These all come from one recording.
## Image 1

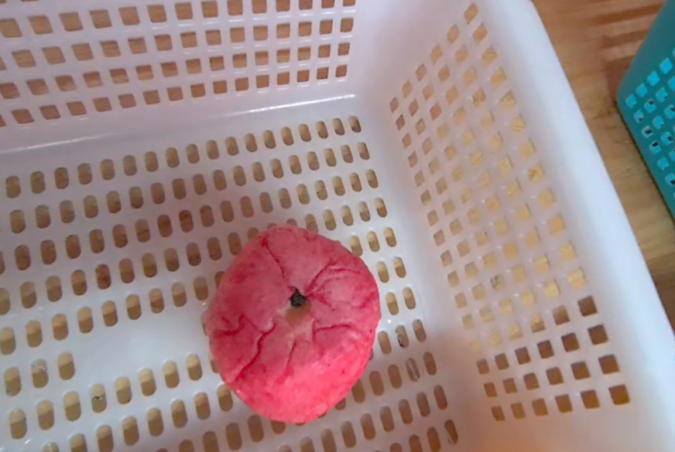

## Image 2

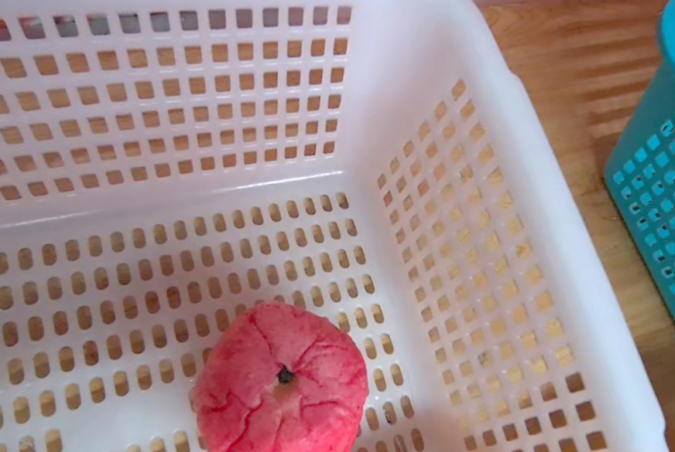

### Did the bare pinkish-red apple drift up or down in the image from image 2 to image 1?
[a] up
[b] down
[a]

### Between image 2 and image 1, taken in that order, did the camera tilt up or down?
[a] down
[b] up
[a]

